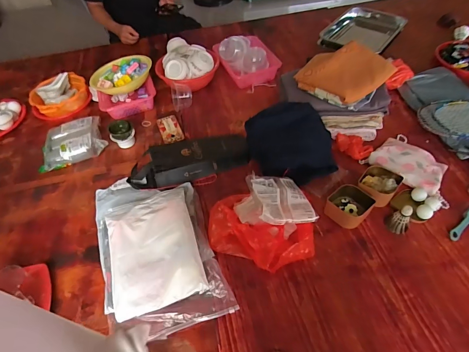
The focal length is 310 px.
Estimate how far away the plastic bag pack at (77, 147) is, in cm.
109.5
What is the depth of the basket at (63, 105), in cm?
126.6
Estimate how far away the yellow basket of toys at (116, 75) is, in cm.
123.4
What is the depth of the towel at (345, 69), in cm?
100.2
